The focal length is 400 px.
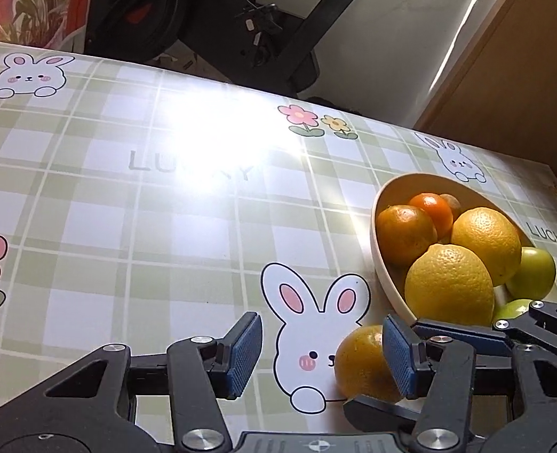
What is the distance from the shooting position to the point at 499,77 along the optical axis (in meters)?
0.509

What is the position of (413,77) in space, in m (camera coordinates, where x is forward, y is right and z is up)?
(1.209, 0.439, 0.500)

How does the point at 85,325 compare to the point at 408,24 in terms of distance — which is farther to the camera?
the point at 408,24

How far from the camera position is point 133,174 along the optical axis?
245 mm

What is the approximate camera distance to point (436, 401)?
69mm

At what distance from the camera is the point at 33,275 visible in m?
0.176

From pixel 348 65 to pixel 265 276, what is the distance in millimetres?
1155

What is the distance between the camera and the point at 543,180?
507mm

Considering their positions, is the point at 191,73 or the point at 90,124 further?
the point at 191,73

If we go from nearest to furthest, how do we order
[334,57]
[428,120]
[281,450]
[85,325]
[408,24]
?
1. [281,450]
2. [85,325]
3. [428,120]
4. [408,24]
5. [334,57]

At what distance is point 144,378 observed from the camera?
0.092 meters

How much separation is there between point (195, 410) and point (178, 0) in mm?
1039

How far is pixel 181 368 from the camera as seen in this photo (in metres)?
0.088

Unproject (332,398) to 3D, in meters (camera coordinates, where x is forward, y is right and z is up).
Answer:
(0.190, 0.026, -0.088)

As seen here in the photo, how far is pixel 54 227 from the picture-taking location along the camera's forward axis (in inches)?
7.82

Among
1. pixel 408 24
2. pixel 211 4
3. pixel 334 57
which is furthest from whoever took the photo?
pixel 334 57

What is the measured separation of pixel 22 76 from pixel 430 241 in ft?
1.140

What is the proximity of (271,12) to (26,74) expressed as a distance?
55.9cm

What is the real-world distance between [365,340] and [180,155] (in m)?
0.178

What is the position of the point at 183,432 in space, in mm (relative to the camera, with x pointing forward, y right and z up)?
(63, -18, -36)

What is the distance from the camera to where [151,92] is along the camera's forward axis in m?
0.311

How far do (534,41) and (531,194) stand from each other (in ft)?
0.777

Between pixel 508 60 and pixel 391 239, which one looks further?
pixel 508 60
